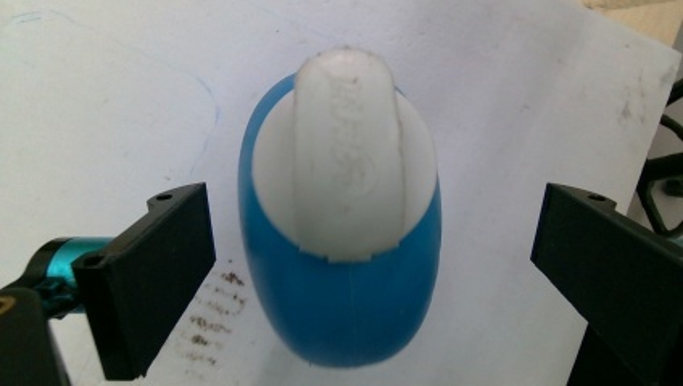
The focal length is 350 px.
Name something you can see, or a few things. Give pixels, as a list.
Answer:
- blue plastic bottle [342,272]

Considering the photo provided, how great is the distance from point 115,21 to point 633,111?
0.41m

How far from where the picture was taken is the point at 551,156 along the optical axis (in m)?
0.26

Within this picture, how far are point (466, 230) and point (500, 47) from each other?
14.7 centimetres

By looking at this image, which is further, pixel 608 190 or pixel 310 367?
pixel 608 190

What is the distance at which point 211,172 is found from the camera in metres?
0.25

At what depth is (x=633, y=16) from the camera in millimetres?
304

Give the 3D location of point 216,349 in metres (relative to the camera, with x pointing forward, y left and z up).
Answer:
(0.234, 0.084, -0.105)

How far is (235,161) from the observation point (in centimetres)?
25.2

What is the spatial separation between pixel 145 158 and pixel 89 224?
0.06m

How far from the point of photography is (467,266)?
0.811ft

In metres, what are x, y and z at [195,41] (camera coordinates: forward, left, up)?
(0.263, 0.111, 0.115)

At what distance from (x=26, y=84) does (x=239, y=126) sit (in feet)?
0.52

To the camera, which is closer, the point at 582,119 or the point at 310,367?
the point at 310,367

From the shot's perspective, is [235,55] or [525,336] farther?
[235,55]

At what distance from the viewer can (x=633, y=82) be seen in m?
0.27

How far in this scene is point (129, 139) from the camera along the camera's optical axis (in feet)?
0.82

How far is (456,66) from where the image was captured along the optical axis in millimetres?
268
